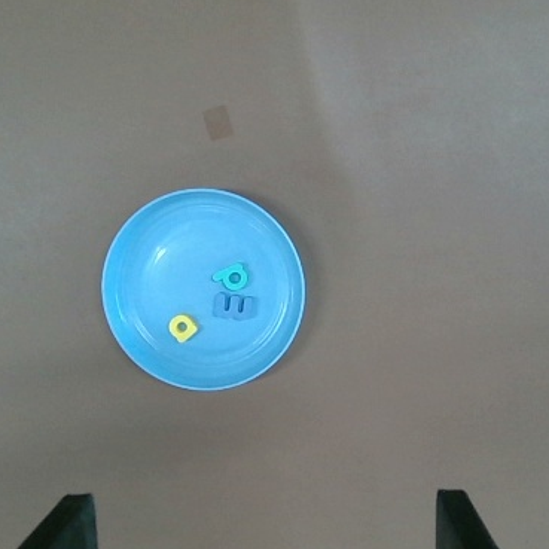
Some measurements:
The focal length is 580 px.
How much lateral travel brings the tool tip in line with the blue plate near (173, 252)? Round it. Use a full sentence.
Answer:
The lateral offset of the blue plate from the gripper fingertips is 12 cm to the left.
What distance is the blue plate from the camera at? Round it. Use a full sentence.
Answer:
The blue plate appears at a camera distance of 57 cm.
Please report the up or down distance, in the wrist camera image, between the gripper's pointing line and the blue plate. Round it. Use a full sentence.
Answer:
In tool coordinates, the vertical delta from the gripper's pointing axis to the blue plate is 6 cm up.
